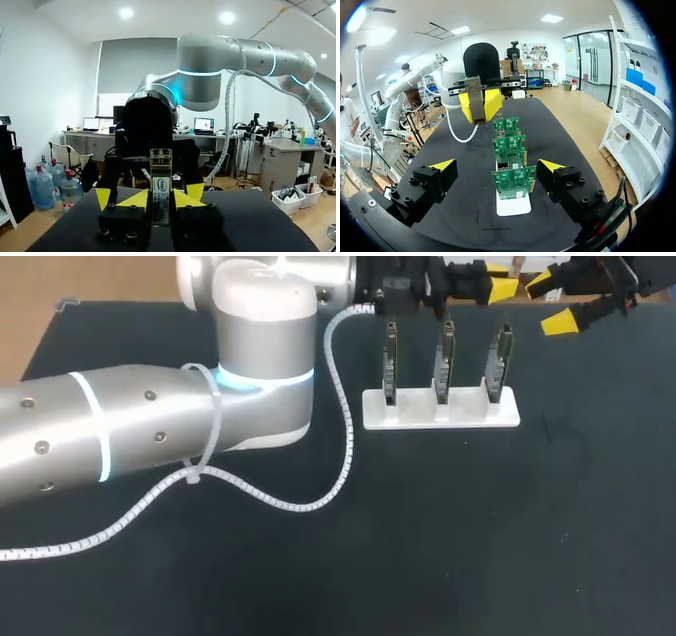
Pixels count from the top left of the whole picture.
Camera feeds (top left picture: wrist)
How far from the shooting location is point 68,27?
196.9 cm

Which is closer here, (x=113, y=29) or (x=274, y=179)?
(x=274, y=179)

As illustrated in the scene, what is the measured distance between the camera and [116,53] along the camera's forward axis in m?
2.871

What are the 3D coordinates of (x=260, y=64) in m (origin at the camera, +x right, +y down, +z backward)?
(0.222, -0.149, -0.317)

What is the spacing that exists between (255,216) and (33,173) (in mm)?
1909

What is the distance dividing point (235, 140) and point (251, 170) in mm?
582

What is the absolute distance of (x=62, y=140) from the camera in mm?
2271

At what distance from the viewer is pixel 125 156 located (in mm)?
225

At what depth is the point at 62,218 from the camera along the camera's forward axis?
31.9 cm

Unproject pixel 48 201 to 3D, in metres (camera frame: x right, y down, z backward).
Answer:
(-1.275, 0.813, -1.225)

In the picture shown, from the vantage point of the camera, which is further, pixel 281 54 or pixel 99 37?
pixel 99 37

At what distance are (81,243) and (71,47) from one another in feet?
10.031

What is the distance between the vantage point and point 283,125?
233.0 centimetres

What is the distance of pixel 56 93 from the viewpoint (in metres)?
2.058

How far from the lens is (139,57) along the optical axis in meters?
2.849

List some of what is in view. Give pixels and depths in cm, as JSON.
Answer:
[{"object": "optical module", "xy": [160, 171], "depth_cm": 10.5}]

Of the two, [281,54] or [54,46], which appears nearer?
[281,54]

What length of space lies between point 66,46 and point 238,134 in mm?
3299
